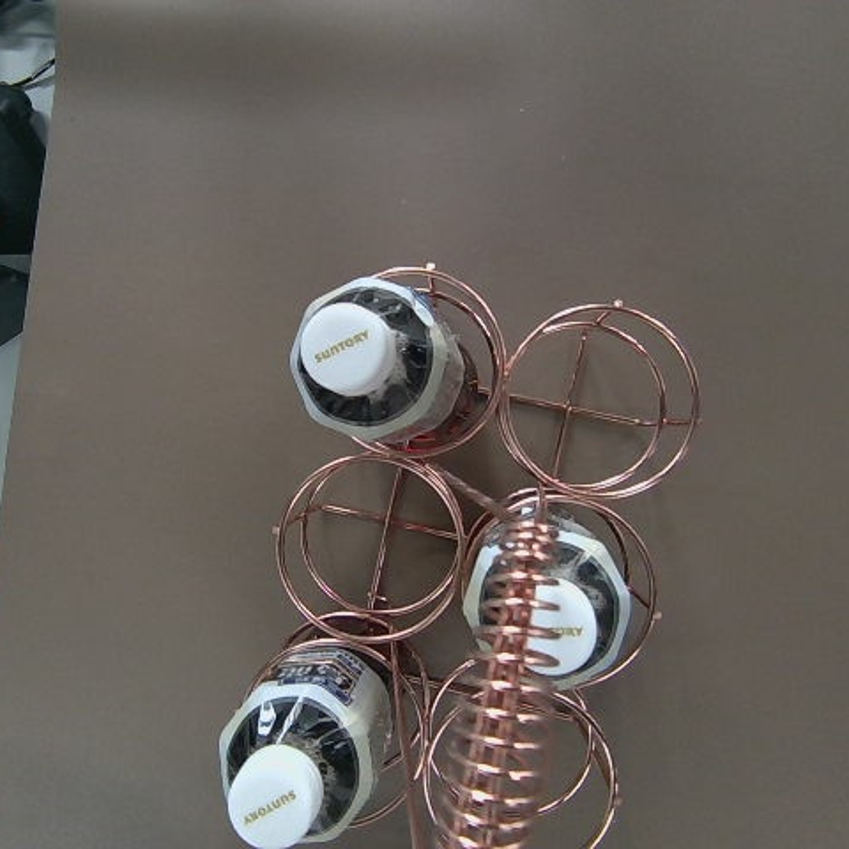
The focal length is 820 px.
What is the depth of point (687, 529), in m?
0.475
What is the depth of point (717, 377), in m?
0.473
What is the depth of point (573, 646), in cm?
27.4
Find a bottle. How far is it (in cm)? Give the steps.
Position in the image: (301, 747)
Opposite edges: (244, 703), (365, 798)
Size in the image = sqrt((365 - 244)^2 + (798 - 703)^2) = 154 px
Physical size ≈ 6.0 cm
Distance from the camera = focal length * physical size / size in the image = 820 * 6.0 / 154 = 31.9 cm
